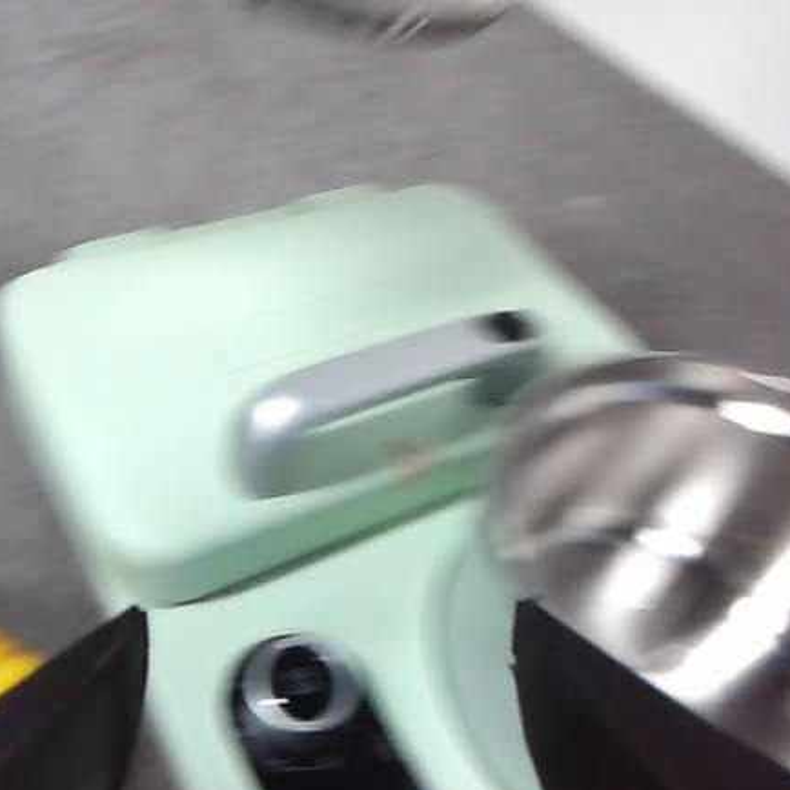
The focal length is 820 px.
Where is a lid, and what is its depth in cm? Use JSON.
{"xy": [146, 346], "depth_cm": 33.9}
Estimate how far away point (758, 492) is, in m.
0.289
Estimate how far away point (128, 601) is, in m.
0.302
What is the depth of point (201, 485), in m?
0.298
